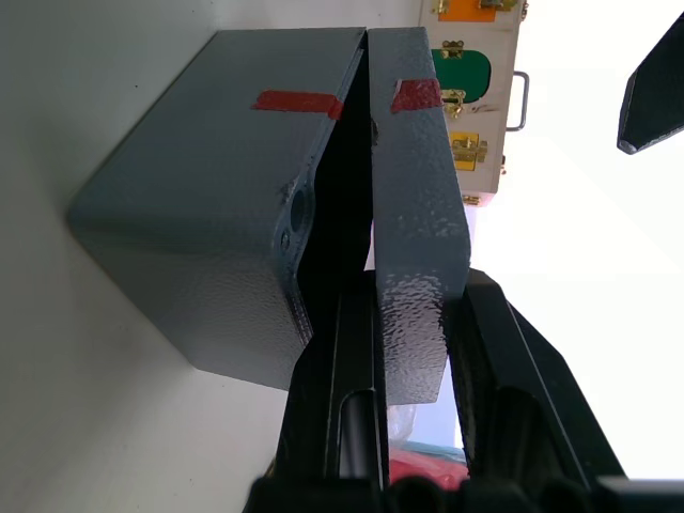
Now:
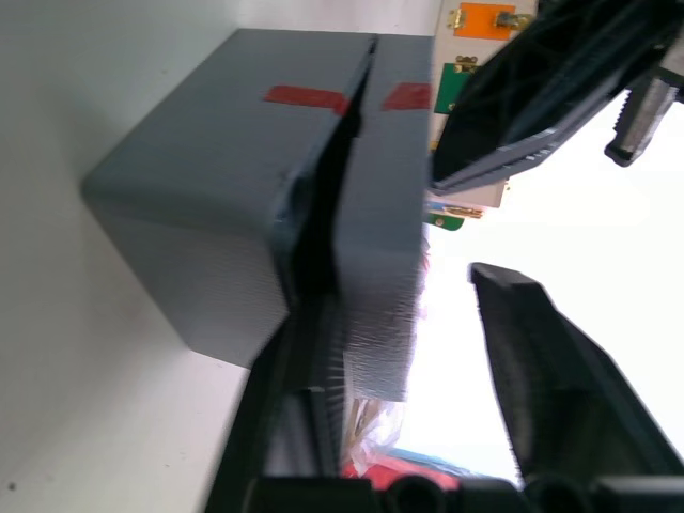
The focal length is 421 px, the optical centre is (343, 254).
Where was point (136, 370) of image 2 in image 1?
[140, 398]
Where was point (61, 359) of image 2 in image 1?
[59, 399]
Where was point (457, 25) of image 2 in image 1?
[441, 9]
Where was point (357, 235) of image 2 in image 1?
moved
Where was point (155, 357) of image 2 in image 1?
[159, 382]
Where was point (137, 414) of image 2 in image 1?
[145, 442]
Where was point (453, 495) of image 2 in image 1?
on the gripper
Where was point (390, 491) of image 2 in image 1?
on the gripper
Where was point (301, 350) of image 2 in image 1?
on the gripper
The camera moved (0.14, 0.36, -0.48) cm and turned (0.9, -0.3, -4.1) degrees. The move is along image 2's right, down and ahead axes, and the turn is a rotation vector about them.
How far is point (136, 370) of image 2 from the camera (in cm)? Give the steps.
In image 1: (140, 398)
Lens distortion: small
Without the rotation = (140, 398) rotated by (-0.9, 0.3, 4.1) degrees = (132, 390)
Shift in y = 390 - 370 = 20 px
Pixels from centre = 390 - 254 = 136 px
Depth = (focal length × move down - pixels from centre × move ahead) / shift = (421 × 0.36 - 136 × (-0.48)) / 20 = (151.56 - (-65.28)) / 20 = 216.84 / 20 = 10.8 cm
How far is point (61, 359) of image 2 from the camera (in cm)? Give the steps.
In image 1: (59, 399)
Lens distortion: small
Without the rotation = (59, 399) rotated by (-0.9, 0.3, 4.1) degrees = (51, 385)
Shift in y = 385 - 359 = 26 px
Pixels from centre = 385 - 254 = 131 px
Depth = (focal length × move down - pixels from centre × move ahead) / shift = (421 × 0.36 - 131 × (-0.48)) / 26 = (151.56 - (-62.88)) / 26 = 214.44 / 26 = 8.2 cm
